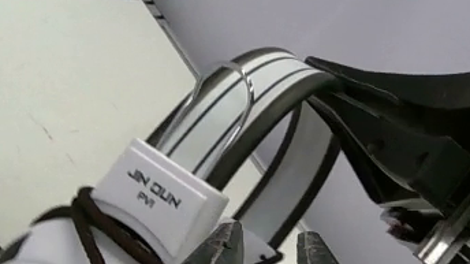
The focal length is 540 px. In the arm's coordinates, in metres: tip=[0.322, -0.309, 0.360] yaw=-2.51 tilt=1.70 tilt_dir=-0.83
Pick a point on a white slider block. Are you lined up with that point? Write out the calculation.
White slider block: at (159, 193)
Spot straight below the gripper: below the image
Error right in the image ≈ -0.017 m
Error up in the image ≈ 0.043 m
Image right, in the arm's axes = (cos(yaw), sin(yaw)) = (cos(-2.51), sin(-2.51)) = (-0.807, -0.590)
Image up, in the arm's axes = (-sin(yaw), cos(yaw)) = (0.590, -0.807)
Move = error right × image right + error up × image up = -0.017 × (-0.807, -0.590) + 0.043 × (0.590, -0.807) = (0.039, -0.025) m
Goal = tip + move = (0.322, -0.309) + (0.039, -0.025) = (0.361, -0.334) m
Distance to move = √(0.039² + (-0.025)²) = 0.046 m
Lined up (within 0.02 m)? 0.046 ≥ 0.02, so no
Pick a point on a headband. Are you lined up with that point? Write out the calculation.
Headband: at (257, 101)
Spot straight below the gripper: below the image
Error right in the image ≈ -0.004 m
Error up in the image ≈ 0.074 m
Image right, in the arm's axes = (cos(yaw), sin(yaw)) = (cos(-2.51), sin(-2.51)) = (-0.807, -0.590)
Image up, in the arm's axes = (-sin(yaw), cos(yaw)) = (0.590, -0.807)
Move = error right × image right + error up × image up = -0.004 × (-0.807, -0.590) + 0.074 × (0.590, -0.807) = (0.047, -0.057) m
Goal = tip + move = (0.322, -0.309) + (0.047, -0.057) = (0.369, -0.366) m
Distance to move = √(0.047² + (-0.057)²) = 0.074 m
Lined up (within 0.02 m)? 0.074 ≥ 0.02, so no
